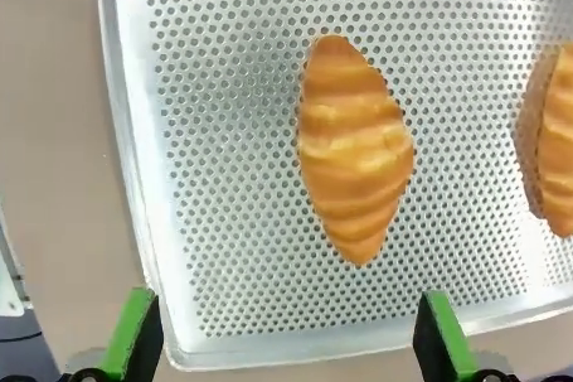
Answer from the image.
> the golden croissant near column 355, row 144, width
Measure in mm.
63 millimeters.
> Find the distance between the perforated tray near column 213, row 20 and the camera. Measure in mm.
266 millimeters.
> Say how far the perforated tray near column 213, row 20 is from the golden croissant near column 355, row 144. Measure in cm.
11.4 centimeters.
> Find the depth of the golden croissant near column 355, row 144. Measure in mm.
248 millimeters.
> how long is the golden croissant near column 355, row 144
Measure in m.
0.129 meters.
